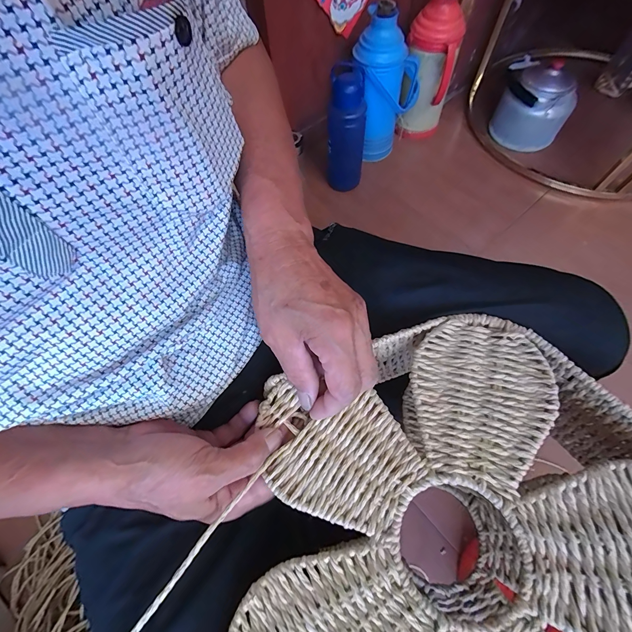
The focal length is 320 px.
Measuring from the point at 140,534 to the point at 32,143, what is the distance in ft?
0.912

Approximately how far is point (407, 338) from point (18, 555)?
871mm

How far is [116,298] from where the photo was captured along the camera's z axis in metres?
0.236

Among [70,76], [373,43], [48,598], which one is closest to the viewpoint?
[70,76]

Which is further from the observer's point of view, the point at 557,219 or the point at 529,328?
the point at 557,219

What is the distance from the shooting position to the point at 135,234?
8.09 inches

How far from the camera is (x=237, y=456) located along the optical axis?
238 millimetres

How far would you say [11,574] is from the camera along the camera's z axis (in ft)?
1.993

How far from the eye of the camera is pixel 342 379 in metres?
0.225

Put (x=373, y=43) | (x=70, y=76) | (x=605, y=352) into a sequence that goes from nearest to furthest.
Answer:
(x=70, y=76), (x=605, y=352), (x=373, y=43)

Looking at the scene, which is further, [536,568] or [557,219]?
[557,219]

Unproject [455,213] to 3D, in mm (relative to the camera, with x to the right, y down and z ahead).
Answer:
(439, -323, 990)

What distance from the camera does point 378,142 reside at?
99.9cm

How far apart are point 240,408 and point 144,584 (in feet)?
0.480

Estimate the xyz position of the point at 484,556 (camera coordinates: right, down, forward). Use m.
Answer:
(0.154, 0.220, 0.288)

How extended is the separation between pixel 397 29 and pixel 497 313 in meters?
0.898

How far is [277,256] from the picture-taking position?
234 mm

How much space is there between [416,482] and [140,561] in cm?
22.4

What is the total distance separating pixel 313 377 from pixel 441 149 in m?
1.148

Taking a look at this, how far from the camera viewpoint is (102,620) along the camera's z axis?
0.243 metres

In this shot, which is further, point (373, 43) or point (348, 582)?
point (373, 43)

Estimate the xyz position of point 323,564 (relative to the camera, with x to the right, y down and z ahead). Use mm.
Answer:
(5, 178, 226)

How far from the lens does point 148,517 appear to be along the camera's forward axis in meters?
0.259
